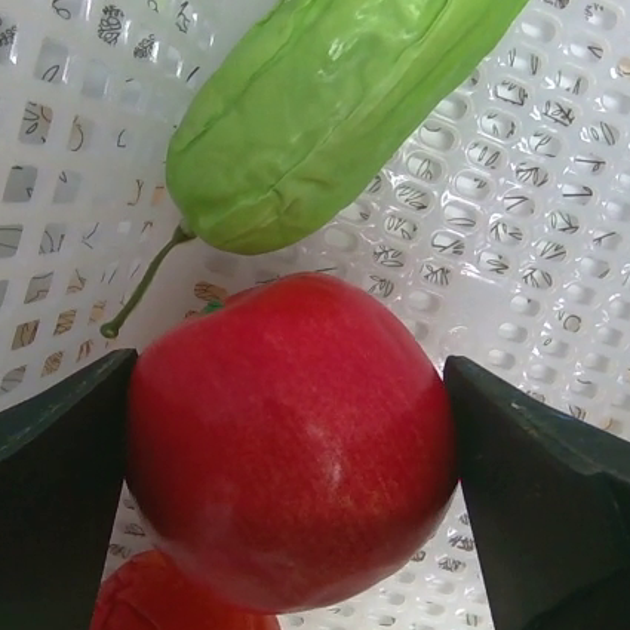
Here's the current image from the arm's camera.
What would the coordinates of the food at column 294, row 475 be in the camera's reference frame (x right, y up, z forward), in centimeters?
(0.0, -3.0, 10.0)
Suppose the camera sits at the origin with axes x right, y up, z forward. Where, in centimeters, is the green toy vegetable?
(1.9, 5.7, 11.9)
